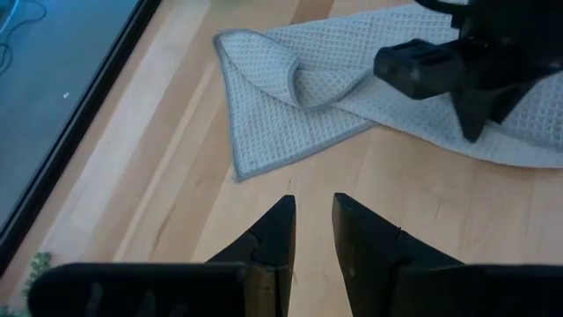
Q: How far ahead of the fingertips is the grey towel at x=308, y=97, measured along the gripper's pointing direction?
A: 0.232 metres
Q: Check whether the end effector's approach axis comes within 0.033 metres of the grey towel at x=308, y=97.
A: yep
